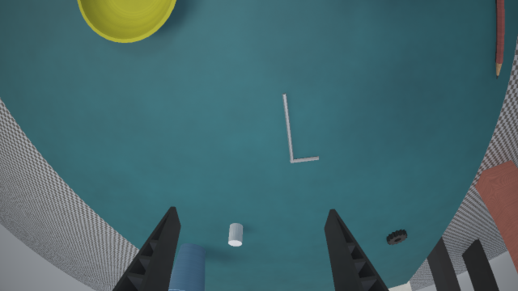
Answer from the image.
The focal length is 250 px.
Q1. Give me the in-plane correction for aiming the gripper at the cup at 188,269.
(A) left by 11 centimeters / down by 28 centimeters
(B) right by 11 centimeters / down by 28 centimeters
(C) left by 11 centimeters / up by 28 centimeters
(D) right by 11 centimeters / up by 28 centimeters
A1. (A)

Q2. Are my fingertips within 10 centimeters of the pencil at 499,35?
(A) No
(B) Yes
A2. (A)

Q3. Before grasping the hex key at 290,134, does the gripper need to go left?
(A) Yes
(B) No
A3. (B)

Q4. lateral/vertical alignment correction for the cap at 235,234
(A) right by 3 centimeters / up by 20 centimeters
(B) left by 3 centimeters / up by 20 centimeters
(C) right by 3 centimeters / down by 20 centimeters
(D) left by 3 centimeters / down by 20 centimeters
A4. (D)

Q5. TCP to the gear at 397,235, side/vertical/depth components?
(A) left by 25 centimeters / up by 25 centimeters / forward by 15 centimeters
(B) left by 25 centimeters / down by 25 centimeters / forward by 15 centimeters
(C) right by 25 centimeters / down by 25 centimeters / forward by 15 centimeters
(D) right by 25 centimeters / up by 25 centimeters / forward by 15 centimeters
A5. (C)

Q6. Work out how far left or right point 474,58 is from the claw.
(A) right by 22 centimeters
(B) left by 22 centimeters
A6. (A)

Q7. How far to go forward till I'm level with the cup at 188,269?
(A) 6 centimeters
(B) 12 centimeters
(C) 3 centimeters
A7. (B)

